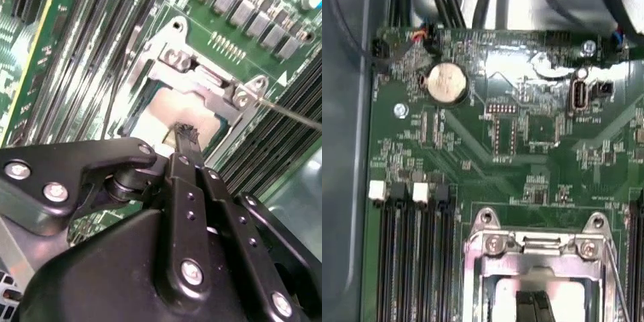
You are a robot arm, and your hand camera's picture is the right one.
- Before I do anything, I need to know how wide the coin battery near (446, 83) is. Answer in cm.
- Around 2.0 centimetres, I'd say.
- What is the depth value of the cpu cover near (539, 248), in cm?
- 16.4 centimetres or so.
- How far from the camera would you say the coin battery near (446, 83) is, in cm?
- 16.6 centimetres, roughly.
